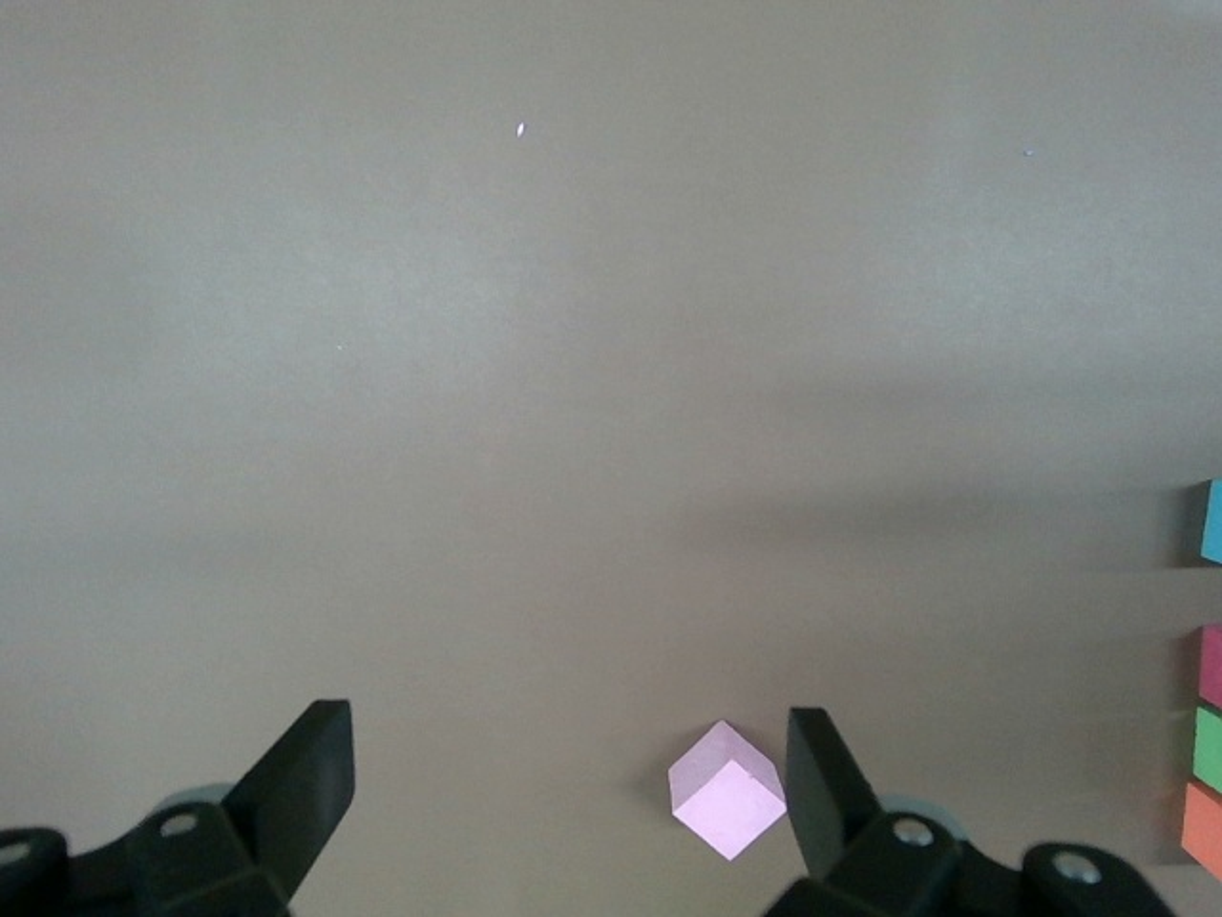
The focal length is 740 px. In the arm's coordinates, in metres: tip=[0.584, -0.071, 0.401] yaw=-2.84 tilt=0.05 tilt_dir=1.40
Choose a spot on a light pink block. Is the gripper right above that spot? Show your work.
Light pink block: pixel (728, 797)
Where the gripper would land: (616, 476)
Gap right in the picture ≈ 0.079 m
Gap up in the picture ≈ -0.235 m
Picture right, in the arm's axes = (cos(yaw), sin(yaw)) = (cos(-2.84), sin(-2.84)) = (-0.955, -0.297)
Picture up, in the arm's axes = (-sin(yaw), cos(yaw)) = (0.297, -0.955)
Move = gap right × picture right + gap up × picture up = 0.079 × (-0.955, -0.297) + (-0.235) × (0.297, -0.955) = (-0.145, 0.201) m
Target = tip + move = (0.584, -0.071) + (-0.145, 0.201) = (0.439, 0.130) m
Distance to move = √((-0.145)² + 0.201²) = 0.248 m
Lined up (within 0.02 m)? 0.248 ≥ 0.02, so no
